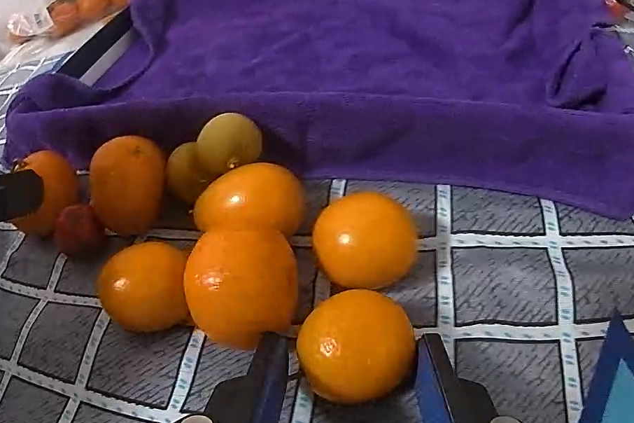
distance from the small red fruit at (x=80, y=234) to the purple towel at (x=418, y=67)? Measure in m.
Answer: 0.186
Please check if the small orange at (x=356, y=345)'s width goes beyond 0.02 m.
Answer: yes
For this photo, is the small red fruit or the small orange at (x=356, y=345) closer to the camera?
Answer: small orange
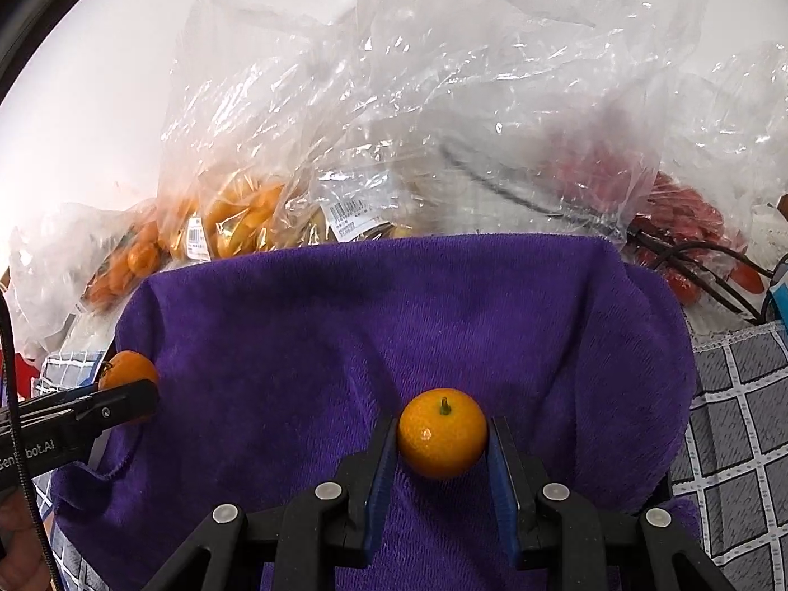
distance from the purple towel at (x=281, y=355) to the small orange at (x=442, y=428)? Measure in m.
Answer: 0.114
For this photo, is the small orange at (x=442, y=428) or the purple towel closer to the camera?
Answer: small orange
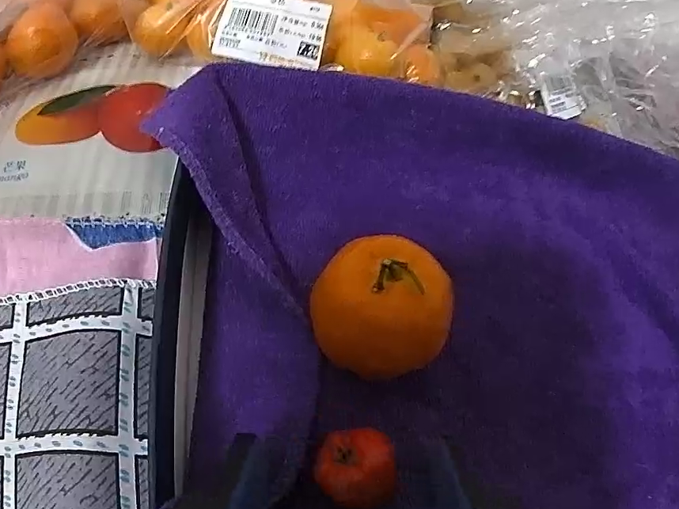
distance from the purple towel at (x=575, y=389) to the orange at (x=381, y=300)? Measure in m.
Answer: 0.096
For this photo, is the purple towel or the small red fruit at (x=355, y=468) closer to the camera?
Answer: small red fruit
